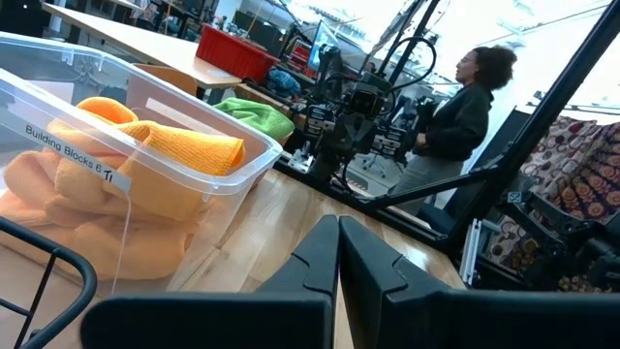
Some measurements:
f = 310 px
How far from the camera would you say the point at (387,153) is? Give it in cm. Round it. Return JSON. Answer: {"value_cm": 59}
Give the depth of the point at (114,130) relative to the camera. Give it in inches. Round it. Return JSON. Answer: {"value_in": 8}
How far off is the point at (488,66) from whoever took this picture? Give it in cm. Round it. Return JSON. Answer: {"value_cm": 184}
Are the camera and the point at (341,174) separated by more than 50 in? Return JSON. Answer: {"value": false}
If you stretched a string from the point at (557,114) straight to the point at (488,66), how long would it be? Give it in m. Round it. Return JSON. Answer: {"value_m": 1.39}
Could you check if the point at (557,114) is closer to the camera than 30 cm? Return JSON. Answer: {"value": false}
